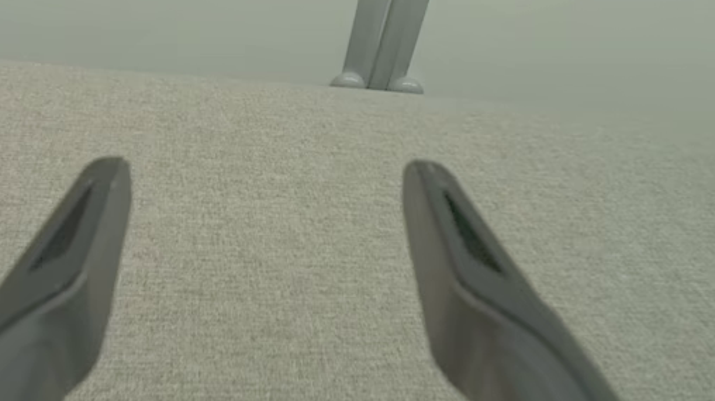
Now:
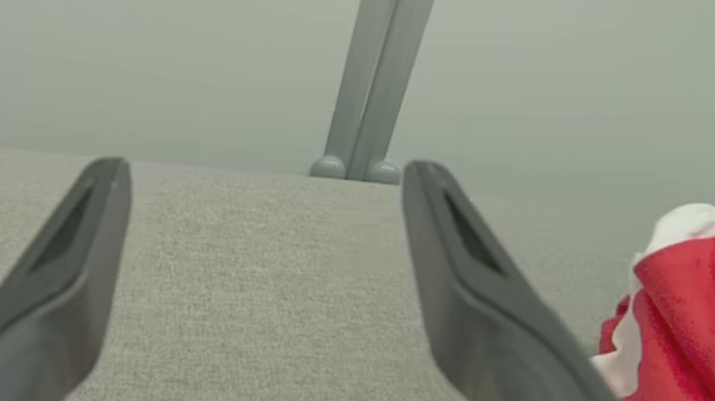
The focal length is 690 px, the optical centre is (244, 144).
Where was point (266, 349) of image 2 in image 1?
[288, 258]
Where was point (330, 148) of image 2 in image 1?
[351, 55]
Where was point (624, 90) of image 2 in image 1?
out of view
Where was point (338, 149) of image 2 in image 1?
[360, 58]
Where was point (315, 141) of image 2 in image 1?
[337, 44]
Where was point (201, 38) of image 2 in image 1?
out of view
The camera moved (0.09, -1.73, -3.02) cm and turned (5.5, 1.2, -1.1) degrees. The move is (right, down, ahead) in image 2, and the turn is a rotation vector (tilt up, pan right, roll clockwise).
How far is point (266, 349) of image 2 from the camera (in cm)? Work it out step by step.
In image 1: (288, 258)
Lens distortion: small
Without the rotation = (288, 258) rotated by (-5.5, -1.2, 1.1) degrees = (271, 328)
Disparity in y = 328 - 349 = -21 px
Pixels from centre = 328 - 144 = 184 px
Depth = (focal length · move down - pixels from centre · move ahead) / disparity = (690 · (-1.73) - 184 · (-3.02)) / (-21) = (-1193.7 - (-555.68)) / (-21) = -638.02 / (-21) = 30.4 cm
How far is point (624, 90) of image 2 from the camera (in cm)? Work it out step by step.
In image 1: out of view, so can't triangulate
Estimated depth ≈ 78.8 cm
